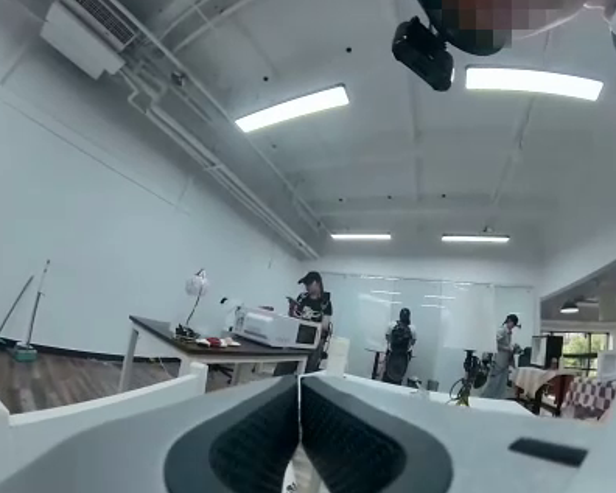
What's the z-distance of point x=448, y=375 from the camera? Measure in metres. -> Estimated at 3.86 m.
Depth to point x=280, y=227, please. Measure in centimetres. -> 462 cm, roughly.
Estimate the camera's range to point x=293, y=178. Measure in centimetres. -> That's 461 cm.
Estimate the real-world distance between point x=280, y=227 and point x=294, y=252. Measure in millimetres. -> 1483 mm
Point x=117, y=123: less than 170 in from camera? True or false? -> True
